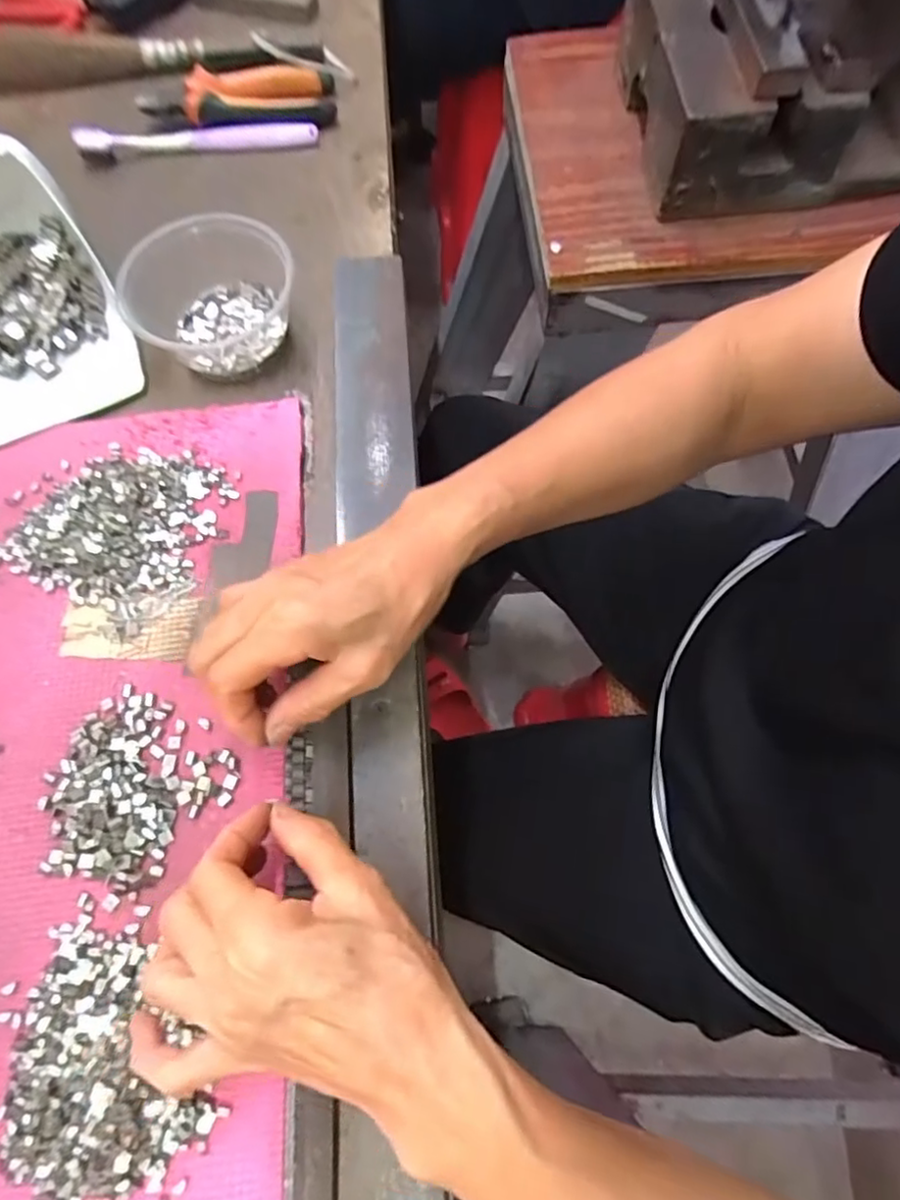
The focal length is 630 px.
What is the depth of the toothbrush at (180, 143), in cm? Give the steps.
Opposite edges: (74, 145), (319, 139)
Real size across the line of sight ≈ 19.3 cm
Size in the image = √((319 - 74)² + (145 - 139)²) = 245 px
Depth = focal length · real size / size in the image = 630 · 19.3 / 245 = 49.6 cm
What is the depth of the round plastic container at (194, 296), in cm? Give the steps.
Opposite edges: (115, 296), (290, 296)
Real size across the line of sight ≈ 11.4 cm
Size in the image = 290 - 115 = 175 px
Depth = focal length · real size / size in the image = 630 · 11.4 / 175 = 41.0 cm
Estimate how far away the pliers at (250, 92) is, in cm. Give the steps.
Opposite edges: (138, 100), (336, 104)
Real size across the line of sight ≈ 15.8 cm
Size in the image = √((336 - 138)² + (104 - 100)²) = 198 px
Depth = focal length · real size / size in the image = 630 · 15.8 / 198 = 50.3 cm
